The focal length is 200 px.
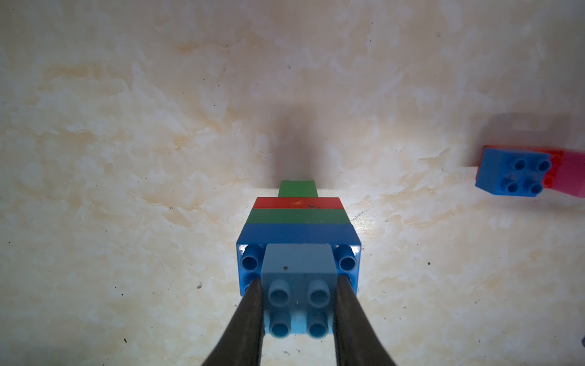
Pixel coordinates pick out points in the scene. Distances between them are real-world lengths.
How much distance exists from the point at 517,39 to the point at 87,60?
0.349 m

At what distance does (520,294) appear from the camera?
0.759 ft

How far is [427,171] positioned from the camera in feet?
0.631

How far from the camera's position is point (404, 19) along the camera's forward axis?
16.0 centimetres

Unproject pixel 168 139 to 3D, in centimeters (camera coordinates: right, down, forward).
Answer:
(-11.3, -3.2, 18.4)

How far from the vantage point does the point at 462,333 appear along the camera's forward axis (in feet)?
0.808

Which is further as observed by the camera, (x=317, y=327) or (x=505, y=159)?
(x=505, y=159)

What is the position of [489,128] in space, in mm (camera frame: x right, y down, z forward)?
(175, -41, 182)

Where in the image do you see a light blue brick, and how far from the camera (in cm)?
(299, 266), 8.6 cm

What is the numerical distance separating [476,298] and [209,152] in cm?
32.6

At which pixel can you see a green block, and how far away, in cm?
(299, 218), 12.4 cm

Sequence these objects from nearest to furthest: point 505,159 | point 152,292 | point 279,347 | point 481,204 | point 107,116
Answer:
point 505,159 → point 107,116 → point 481,204 → point 152,292 → point 279,347

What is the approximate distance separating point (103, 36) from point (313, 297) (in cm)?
23.3

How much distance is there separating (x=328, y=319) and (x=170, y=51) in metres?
0.204

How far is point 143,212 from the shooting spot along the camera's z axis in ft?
0.665

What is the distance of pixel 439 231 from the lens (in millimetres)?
209

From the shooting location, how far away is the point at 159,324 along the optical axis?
24.1 cm

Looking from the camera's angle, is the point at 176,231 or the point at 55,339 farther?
the point at 55,339

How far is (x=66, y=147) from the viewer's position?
7.30 inches
